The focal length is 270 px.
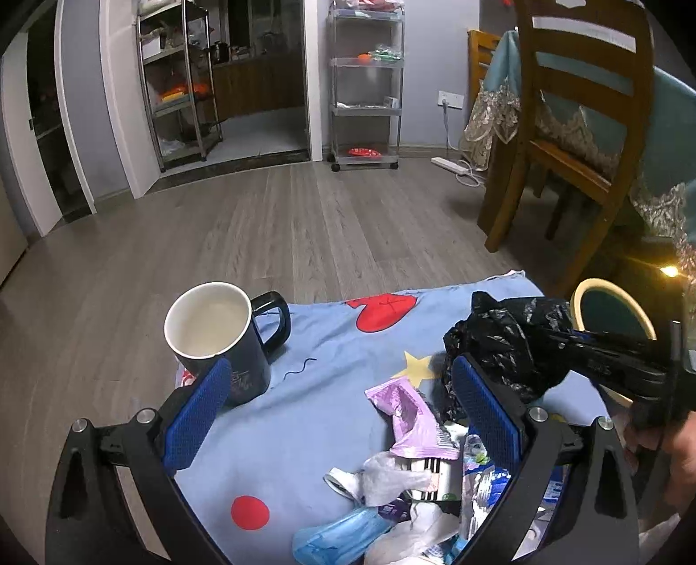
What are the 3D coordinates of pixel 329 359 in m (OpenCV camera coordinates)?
(-0.020, 0.085, 0.296)

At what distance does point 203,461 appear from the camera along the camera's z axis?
20.3cm

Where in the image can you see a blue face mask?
(337, 535)

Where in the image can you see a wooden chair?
[568,148]

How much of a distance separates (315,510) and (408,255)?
725 millimetres

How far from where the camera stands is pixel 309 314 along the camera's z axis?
33.2 centimetres

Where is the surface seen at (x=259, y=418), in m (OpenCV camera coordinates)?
(-0.090, 0.139, 0.245)

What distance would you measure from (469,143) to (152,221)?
135.7cm

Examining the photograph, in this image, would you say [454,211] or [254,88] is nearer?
[454,211]

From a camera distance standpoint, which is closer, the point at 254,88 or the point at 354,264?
the point at 354,264

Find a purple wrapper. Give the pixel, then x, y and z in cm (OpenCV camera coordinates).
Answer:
(407, 414), at (5.3, 11.7, 21.9)

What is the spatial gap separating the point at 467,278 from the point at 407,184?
0.62 m

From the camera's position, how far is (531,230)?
95.6cm

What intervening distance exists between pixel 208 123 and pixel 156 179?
0.78 metres

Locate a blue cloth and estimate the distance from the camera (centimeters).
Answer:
(327, 348), 30.5 centimeters

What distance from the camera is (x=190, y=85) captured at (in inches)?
46.84

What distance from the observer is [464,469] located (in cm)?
15.3

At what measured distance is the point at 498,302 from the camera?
0.24 m

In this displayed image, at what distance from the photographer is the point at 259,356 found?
237 millimetres

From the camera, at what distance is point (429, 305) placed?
355mm

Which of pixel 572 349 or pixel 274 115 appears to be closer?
pixel 572 349

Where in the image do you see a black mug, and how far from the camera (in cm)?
[221,335], 21.7 cm
